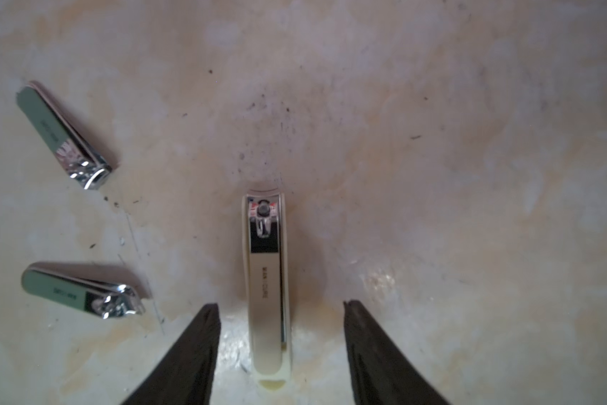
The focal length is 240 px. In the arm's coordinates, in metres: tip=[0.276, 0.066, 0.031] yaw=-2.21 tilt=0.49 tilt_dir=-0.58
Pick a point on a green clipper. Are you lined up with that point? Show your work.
Green clipper: at (64, 135)
Going straight down, the gripper lands at: (279, 305)
Error right in the picture ≈ -0.101 m
Error up in the picture ≈ 0.073 m
Picture right, in the arm's axes = (cos(yaw), sin(yaw)) = (cos(-2.21), sin(-2.21)) = (-0.597, -0.803)
Picture up, in the arm's axes = (-sin(yaw), cos(yaw)) = (0.803, -0.597)
Move = error right × picture right + error up × picture up = -0.101 × (-0.597, -0.803) + 0.073 × (0.803, -0.597) = (0.119, 0.038) m
New position = tip + move = (0.276, 0.066) + (0.119, 0.038) = (0.395, 0.104) m
Distance to move = √(0.119² + 0.038²) = 0.125 m
Lined up (within 0.02 m)? 0.125 ≥ 0.02, so no
